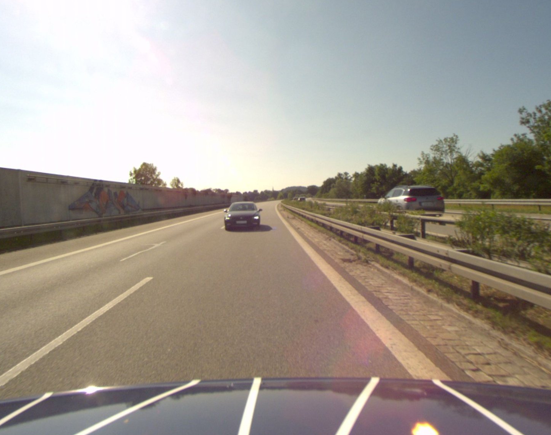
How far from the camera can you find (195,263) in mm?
9247

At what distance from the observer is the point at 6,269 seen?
8.79m

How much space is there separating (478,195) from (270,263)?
7678mm

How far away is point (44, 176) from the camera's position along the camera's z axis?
1670cm

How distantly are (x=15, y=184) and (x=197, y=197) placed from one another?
38.3 m

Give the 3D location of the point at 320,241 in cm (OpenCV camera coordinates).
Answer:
(162, 88, 1318)

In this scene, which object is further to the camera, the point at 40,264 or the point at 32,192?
the point at 32,192

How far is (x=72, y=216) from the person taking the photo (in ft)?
62.9

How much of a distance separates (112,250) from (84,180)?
11033mm

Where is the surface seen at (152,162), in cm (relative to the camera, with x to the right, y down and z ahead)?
(-1533, -675, 4181)

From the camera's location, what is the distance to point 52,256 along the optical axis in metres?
10.9

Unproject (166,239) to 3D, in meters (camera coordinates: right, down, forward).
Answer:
(-4.85, 0.94, 15.03)

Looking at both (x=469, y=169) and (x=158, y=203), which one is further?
(x=469, y=169)

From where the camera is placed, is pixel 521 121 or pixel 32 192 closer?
pixel 32 192

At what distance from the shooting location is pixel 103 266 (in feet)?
29.8

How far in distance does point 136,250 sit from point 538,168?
180 feet

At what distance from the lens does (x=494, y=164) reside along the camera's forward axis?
60.0 metres

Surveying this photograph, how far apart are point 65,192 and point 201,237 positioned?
8.93 metres

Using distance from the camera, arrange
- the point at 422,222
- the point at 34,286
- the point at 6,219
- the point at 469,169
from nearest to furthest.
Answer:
1. the point at 34,286
2. the point at 422,222
3. the point at 6,219
4. the point at 469,169

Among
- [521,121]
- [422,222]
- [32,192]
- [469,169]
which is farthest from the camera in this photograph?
[469,169]

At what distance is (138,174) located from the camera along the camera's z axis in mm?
39926

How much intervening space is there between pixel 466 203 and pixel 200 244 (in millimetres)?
9263

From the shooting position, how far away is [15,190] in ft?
48.2
